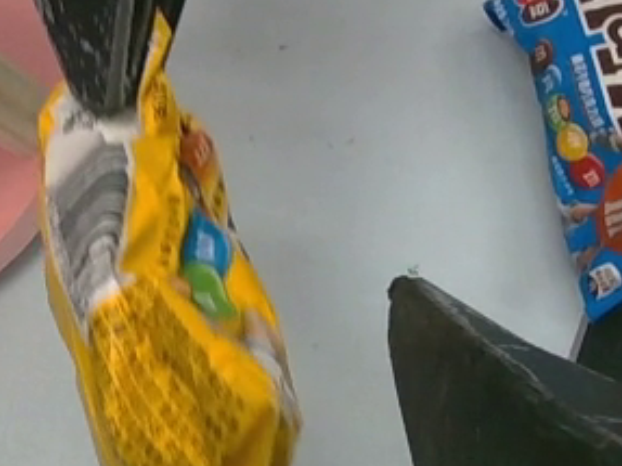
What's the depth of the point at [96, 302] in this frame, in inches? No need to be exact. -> 5
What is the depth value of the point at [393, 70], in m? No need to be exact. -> 0.32
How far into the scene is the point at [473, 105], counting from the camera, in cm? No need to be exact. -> 31
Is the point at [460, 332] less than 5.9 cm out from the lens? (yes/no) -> No
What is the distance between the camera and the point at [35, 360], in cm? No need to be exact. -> 34
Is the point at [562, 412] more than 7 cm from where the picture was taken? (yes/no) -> Yes
